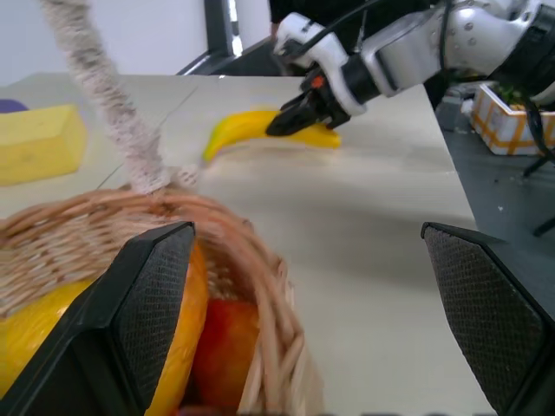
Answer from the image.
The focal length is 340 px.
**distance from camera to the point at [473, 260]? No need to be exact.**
Approximately 77 millimetres.

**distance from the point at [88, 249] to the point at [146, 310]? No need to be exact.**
Approximately 172 millimetres.

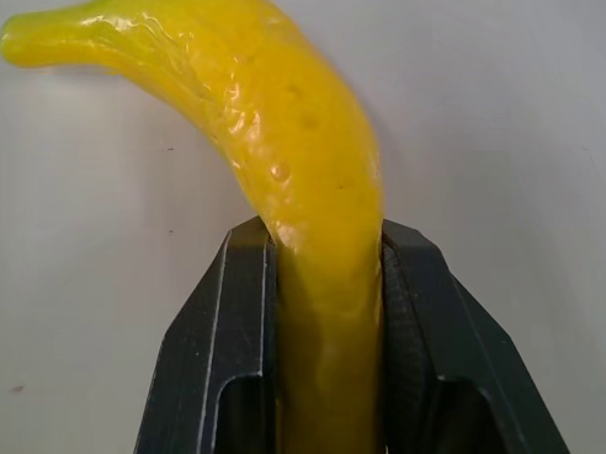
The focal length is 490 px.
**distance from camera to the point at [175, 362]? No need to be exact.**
Approximately 61 millimetres.

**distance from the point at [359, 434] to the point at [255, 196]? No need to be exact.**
Approximately 40 millimetres.

